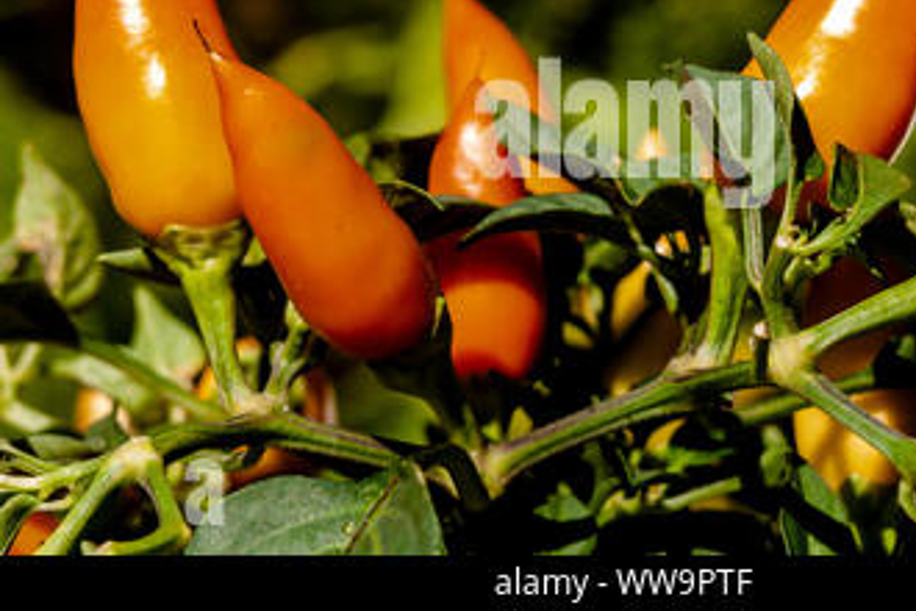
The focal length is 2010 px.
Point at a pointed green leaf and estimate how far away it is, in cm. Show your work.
Position in the image: (56, 231)
Edges: (23, 148), (84, 304)
Span in the image = sqrt((84 - 23)**2 + (304 - 148)**2) = 168 px
Physical span ~ 2.5 cm
Depth = focal length * physical span / span in the image = 2010 * 2.5 / 168 = 29.9 cm
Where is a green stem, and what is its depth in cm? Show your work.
Position in the image: (612, 417)
Edges: (478, 467), (753, 362)
Span in the image = sqrt((753 - 478)**2 + (467 - 362)**2) = 294 px
Physical span ~ 3.4 cm
Depth = focal length * physical span / span in the image = 2010 * 3.4 / 294 = 23.2 cm
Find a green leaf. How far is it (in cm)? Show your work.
Position in the image: (326, 517)
Edges: (195, 531), (434, 512)
Span in the image = sqrt((434 - 195)**2 + (531 - 512)**2) = 240 px
Physical span ~ 2.6 cm
Depth = focal length * physical span / span in the image = 2010 * 2.6 / 240 = 21.8 cm
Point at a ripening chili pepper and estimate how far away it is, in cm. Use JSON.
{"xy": [151, 68], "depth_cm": 23.8}
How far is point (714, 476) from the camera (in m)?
0.255
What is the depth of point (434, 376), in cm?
24.0
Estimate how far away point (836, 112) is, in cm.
24.3
